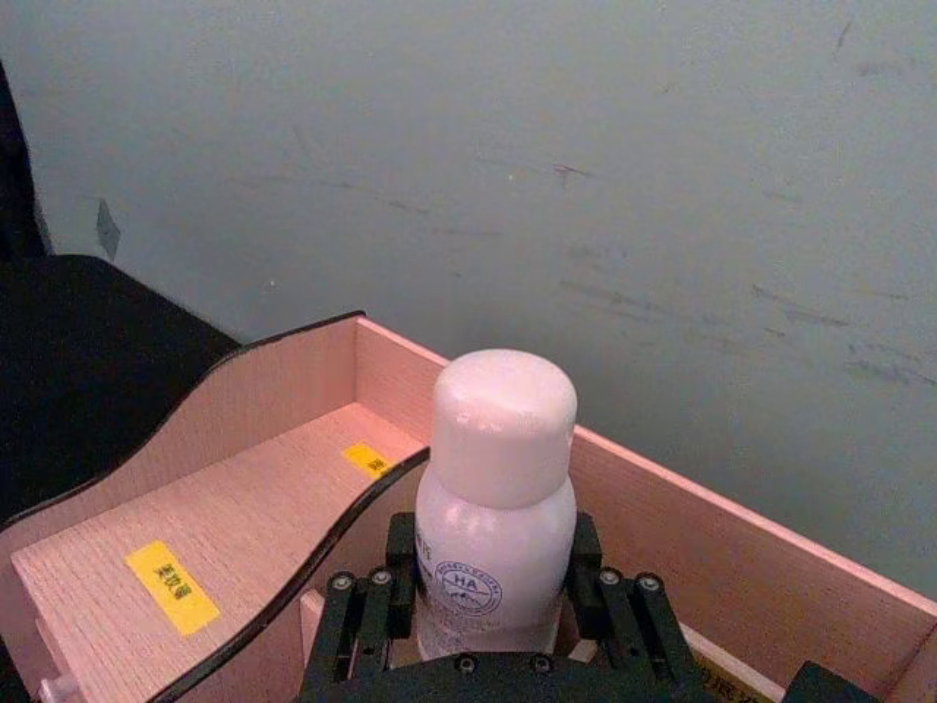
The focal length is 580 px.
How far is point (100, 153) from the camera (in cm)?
65.2
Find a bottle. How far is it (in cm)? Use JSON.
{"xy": [498, 469], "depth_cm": 12.2}
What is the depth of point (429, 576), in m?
0.141
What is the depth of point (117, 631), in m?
0.199
